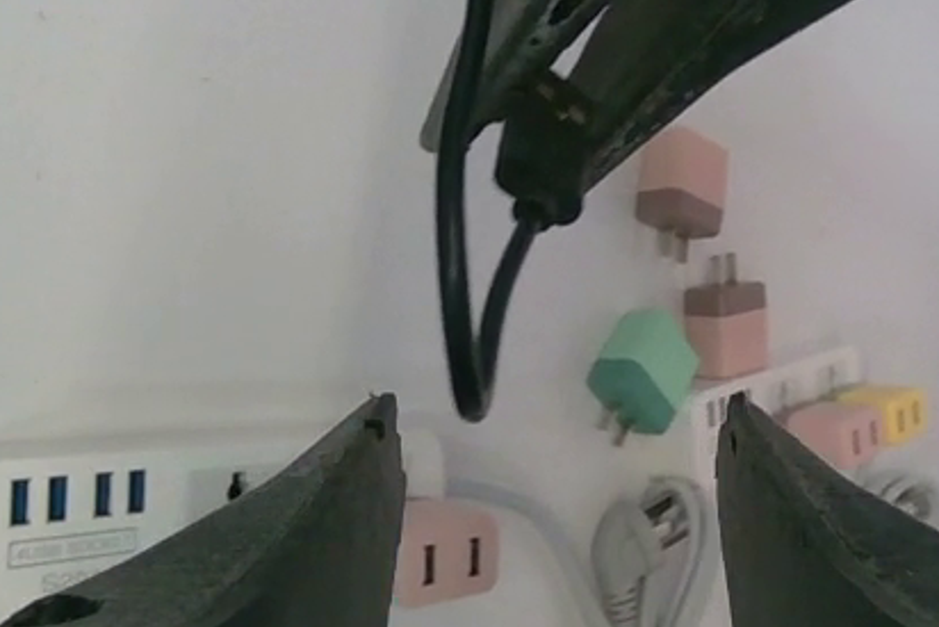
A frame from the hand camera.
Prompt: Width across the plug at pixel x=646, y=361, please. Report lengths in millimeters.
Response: About 48 millimeters across.

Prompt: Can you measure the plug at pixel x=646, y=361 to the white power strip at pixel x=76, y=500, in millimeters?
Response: About 248 millimeters, straight-line.

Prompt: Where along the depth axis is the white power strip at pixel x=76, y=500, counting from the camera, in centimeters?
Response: The camera is 27.4 centimeters from the white power strip at pixel x=76, y=500.

